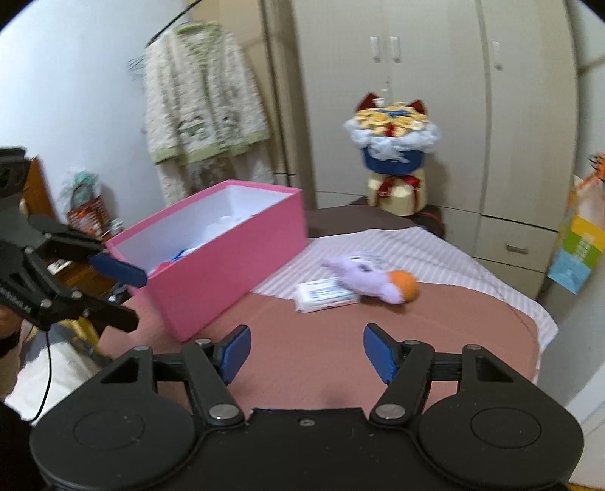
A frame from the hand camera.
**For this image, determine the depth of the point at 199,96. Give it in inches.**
37.9in

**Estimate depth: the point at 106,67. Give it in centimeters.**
98.0cm

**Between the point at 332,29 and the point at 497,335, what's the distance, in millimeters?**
1109mm

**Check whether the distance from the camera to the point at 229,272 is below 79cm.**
yes

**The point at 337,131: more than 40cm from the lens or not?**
yes

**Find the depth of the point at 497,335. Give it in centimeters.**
30.1cm

